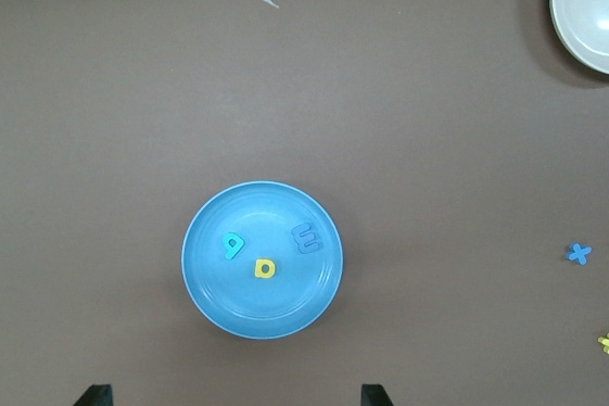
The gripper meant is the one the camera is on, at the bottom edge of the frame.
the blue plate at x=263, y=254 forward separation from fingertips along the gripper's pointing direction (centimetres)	37.0
